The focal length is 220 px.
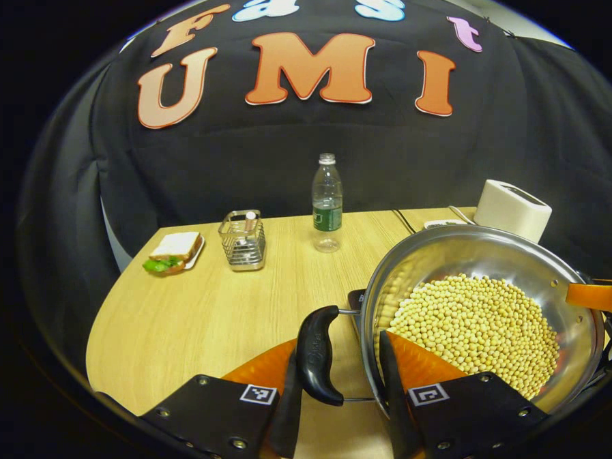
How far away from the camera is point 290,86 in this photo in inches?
20.19

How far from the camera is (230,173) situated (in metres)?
0.672

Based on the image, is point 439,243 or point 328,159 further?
point 328,159

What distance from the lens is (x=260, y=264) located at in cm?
43.6

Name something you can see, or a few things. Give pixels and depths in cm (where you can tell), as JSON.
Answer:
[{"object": "sandwich", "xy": [175, 251], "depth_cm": 42.9}, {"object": "wire-mesh holder", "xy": [243, 240]}, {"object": "wooden bench", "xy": [191, 325], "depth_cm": 30.7}, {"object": "clear water bottle", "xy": [327, 202]}]

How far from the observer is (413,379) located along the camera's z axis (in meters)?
0.069

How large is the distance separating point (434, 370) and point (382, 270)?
0.098 m

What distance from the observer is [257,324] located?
0.316 m

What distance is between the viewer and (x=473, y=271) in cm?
21.4

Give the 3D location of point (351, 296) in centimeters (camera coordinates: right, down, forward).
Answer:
(6.1, 10.7, 29.0)

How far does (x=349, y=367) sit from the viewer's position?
23.1cm

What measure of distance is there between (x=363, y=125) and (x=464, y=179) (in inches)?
19.41

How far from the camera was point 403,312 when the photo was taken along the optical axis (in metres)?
0.192

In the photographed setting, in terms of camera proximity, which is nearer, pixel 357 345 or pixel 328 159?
pixel 357 345

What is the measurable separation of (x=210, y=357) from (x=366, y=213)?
586 millimetres

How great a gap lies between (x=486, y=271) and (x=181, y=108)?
877 mm

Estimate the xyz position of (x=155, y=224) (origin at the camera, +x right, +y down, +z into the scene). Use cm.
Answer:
(-65.0, -2.7, 77.5)

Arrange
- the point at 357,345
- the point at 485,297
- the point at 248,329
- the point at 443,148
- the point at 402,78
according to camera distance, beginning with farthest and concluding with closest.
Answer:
1. the point at 443,148
2. the point at 402,78
3. the point at 248,329
4. the point at 357,345
5. the point at 485,297
